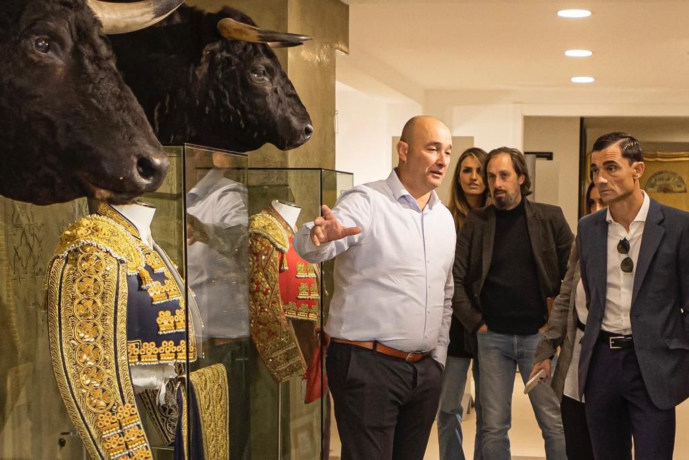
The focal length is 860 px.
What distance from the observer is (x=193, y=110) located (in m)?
3.00

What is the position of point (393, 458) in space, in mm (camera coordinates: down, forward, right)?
(801, 3008, 173)

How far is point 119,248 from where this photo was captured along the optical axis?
2123 millimetres

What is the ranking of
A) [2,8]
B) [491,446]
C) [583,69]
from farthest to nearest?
[583,69], [491,446], [2,8]

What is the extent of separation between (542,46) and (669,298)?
12.4 feet

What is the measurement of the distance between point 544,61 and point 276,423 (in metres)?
4.90

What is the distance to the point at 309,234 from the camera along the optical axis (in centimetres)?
267

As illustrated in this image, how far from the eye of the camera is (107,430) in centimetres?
214

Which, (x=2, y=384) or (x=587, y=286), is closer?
(x=2, y=384)

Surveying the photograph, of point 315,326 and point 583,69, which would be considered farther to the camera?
point 583,69

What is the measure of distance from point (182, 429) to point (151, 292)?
1.25 feet

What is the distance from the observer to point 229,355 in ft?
8.51

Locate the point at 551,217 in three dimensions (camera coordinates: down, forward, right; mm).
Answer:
(-57, 3861, 930)

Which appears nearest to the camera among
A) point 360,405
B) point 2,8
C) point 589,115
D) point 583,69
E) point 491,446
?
point 2,8

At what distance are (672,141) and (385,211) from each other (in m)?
10.9

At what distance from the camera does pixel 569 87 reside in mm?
9078

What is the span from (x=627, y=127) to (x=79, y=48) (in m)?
11.3

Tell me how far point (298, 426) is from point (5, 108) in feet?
5.56

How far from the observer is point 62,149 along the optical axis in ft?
6.94

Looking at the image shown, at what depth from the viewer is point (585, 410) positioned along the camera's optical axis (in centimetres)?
310

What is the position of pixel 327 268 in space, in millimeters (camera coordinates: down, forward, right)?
(152, 3400, -68)

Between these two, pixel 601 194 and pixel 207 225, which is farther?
pixel 601 194

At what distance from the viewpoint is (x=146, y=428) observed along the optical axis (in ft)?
7.20
